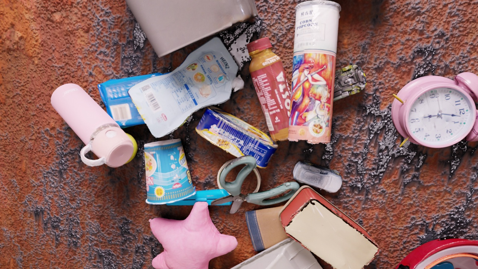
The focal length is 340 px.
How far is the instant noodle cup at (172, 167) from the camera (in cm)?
65.7
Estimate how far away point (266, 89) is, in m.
0.56
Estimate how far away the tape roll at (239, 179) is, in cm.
67.1
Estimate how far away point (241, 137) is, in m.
0.59
